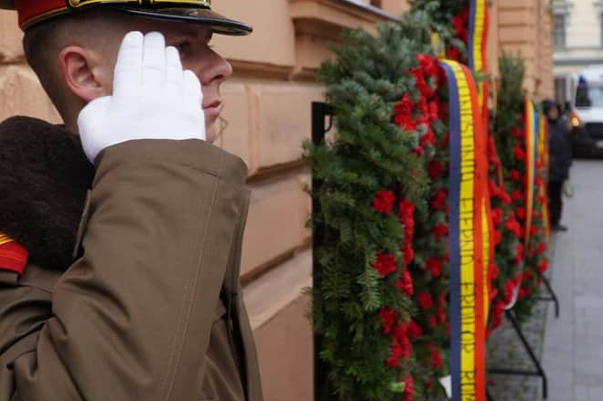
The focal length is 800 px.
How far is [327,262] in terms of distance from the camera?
2848 mm

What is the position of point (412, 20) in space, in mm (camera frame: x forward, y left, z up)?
(3212, -453, 738)

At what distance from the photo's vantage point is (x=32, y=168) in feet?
4.01

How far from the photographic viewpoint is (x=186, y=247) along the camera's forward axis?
1.10 meters

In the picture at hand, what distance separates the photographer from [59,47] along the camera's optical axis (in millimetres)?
1319

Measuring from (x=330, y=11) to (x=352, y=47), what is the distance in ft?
2.08

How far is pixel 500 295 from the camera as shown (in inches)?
171

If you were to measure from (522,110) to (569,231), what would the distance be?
20.6 feet

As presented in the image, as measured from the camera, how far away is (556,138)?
9663mm

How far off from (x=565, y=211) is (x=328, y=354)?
10.9 m

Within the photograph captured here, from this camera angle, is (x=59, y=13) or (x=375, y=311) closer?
(x=59, y=13)

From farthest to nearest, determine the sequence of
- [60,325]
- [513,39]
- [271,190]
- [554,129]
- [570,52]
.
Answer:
[570,52]
[513,39]
[554,129]
[271,190]
[60,325]

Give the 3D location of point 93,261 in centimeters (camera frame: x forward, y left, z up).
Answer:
(106, 27, -8)

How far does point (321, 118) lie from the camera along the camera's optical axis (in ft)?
9.67

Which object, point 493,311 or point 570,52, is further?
point 570,52

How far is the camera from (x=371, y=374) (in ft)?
9.22

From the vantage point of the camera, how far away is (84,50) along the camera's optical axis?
1.29 meters

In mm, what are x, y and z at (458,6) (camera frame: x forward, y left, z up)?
(3988, -804, 991)

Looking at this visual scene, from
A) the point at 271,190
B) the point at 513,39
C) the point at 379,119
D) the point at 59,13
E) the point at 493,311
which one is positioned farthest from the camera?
the point at 513,39

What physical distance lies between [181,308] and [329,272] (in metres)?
1.78

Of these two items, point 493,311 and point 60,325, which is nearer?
point 60,325

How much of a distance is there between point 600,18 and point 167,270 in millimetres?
49343

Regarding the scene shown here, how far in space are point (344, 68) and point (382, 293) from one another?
85 cm
